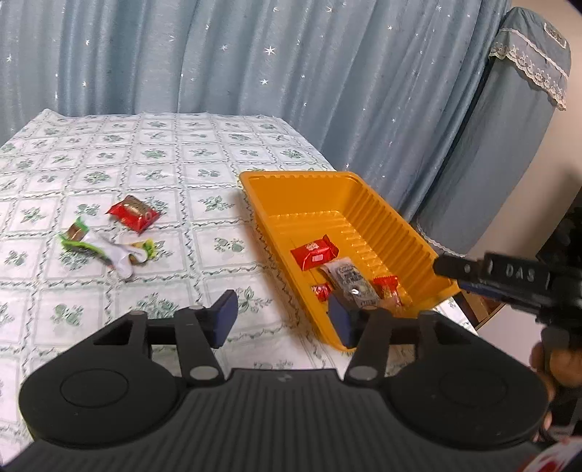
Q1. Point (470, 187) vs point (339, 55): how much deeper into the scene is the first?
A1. Approximately 21.2 cm.

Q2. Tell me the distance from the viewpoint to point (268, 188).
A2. Approximately 39.2 cm.

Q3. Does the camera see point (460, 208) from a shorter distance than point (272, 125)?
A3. No.

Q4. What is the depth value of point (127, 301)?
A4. Approximately 24.5 cm.

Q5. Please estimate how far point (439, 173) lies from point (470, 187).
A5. Approximately 21.9 cm.

